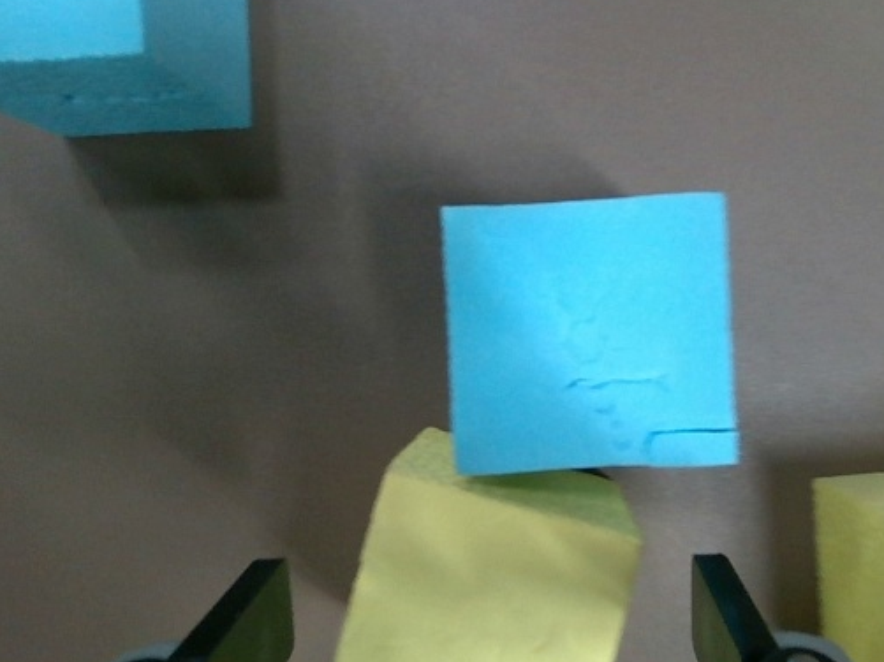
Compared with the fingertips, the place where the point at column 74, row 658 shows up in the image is lower.
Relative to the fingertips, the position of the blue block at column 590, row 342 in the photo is higher.
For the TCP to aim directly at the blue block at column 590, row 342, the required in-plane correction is 2 cm right and 6 cm up.
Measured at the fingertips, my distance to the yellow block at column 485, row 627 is 2 cm.
